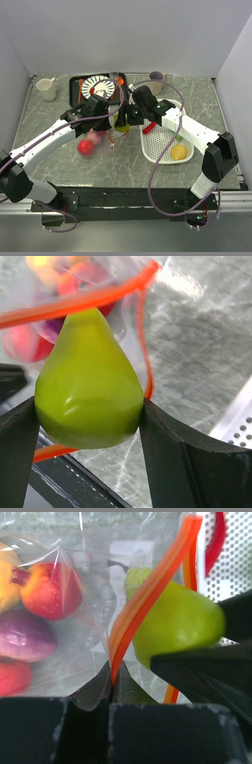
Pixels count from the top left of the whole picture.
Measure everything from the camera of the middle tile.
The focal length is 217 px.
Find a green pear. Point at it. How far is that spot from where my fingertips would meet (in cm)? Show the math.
Where the fingertips would meet: pixel (89, 401), depth ≈ 14.9 cm
Green pear: pixel (88, 382), depth ≈ 11.3 cm
Forward = object depth - fingertip depth = 11.3 - 14.9 = -3.6 cm
Right of the fingertips ≈ 0.1 cm
Down from the fingertips ≈ -1.5 cm
Straight-line distance = √(forward² + right² + down²) = √((-3.6)² + 0.1² + (-1.5)²) = 3.9 cm
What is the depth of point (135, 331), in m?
0.290
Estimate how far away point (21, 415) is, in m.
0.108
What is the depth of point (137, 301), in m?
0.280
